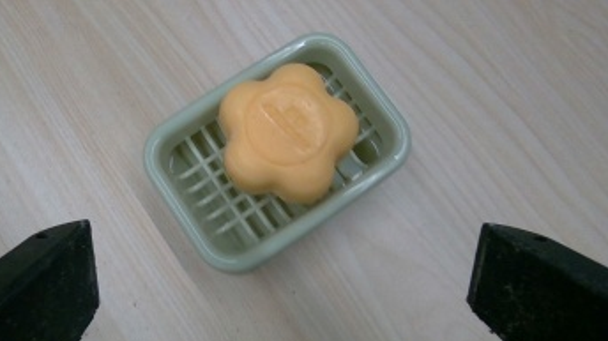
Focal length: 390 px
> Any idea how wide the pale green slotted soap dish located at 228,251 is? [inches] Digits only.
4.7
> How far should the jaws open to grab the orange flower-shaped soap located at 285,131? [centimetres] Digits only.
6.3
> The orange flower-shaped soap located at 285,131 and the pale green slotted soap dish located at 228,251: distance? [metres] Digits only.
0.069
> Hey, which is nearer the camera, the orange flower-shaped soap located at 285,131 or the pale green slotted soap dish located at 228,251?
orange flower-shaped soap
